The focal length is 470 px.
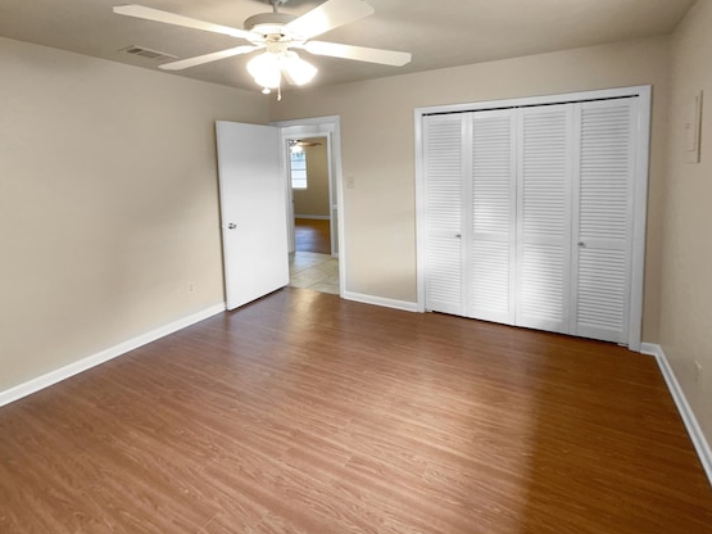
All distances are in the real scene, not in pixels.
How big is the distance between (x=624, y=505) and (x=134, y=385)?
3071 millimetres

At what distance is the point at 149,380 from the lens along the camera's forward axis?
3450 millimetres

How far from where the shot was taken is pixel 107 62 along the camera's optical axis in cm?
372

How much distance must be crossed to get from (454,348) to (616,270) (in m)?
1.41

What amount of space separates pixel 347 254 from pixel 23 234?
2.97 meters

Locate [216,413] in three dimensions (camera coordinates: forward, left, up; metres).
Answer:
(2.94, 0.87, -0.92)

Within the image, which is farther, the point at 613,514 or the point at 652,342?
the point at 652,342

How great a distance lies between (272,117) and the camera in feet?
18.4

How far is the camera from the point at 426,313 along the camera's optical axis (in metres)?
4.79

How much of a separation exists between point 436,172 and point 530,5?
6.22ft

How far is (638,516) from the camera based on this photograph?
1940mm

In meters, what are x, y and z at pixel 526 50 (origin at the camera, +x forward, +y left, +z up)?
(3.71, -1.33, 1.68)

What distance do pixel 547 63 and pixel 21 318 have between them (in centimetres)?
433

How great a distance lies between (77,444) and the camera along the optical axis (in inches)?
104

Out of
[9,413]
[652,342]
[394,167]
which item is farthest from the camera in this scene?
[394,167]

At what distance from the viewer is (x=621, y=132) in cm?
356

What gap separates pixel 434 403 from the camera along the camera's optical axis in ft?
9.75

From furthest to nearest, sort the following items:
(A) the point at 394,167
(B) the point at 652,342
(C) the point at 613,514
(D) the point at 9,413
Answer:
(A) the point at 394,167, (B) the point at 652,342, (D) the point at 9,413, (C) the point at 613,514

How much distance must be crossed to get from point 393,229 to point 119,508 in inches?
136

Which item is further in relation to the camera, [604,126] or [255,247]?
[255,247]

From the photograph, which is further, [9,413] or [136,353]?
[136,353]

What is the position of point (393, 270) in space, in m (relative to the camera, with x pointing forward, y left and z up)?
(4.98, -0.39, -0.04)

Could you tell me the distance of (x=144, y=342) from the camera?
4.16 meters
